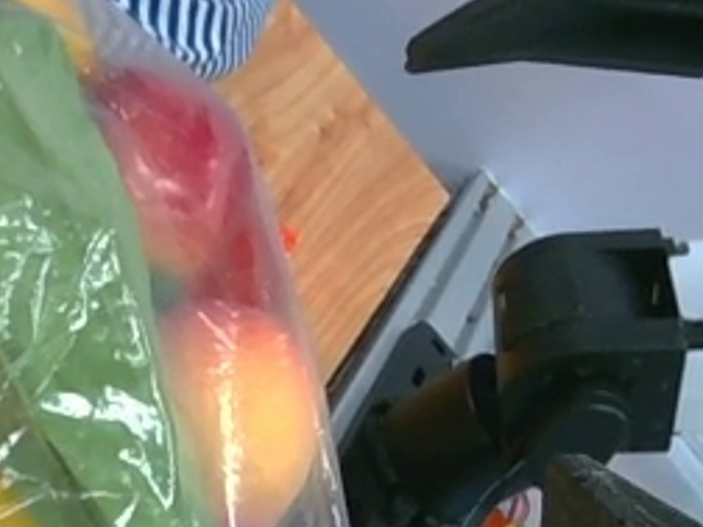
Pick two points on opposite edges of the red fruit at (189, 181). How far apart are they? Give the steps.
Actual size ≈ 6.2 cm
Edges: (151, 74), (215, 253)
Size in the image = sqrt((215 - 151)^2 + (253 - 74)^2) = 190 px
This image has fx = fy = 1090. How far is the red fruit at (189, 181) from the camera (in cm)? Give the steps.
Depth = focal length * actual size / size in the image = 1090 * 6.2 / 190 = 35.6 cm
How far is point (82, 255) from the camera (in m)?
0.287
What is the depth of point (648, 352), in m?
0.393
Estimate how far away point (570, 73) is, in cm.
70.8
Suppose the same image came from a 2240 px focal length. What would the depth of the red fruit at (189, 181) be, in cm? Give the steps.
Depth = focal length * actual size / size in the image = 2240 * 6.2 / 190 = 73.1 cm
